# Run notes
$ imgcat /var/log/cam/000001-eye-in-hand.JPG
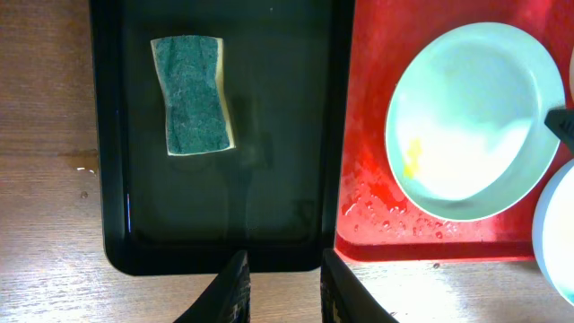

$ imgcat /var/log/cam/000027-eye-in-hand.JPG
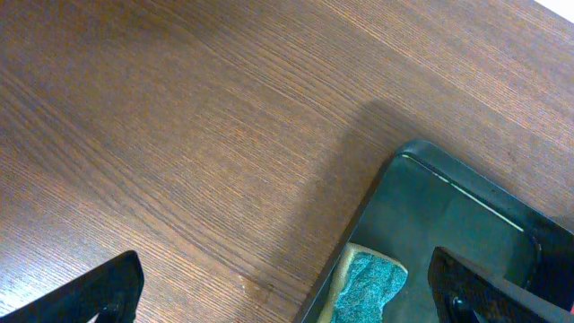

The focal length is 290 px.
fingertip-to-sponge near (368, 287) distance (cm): 16.3
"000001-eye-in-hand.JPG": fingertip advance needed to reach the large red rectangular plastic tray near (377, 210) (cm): 17.4
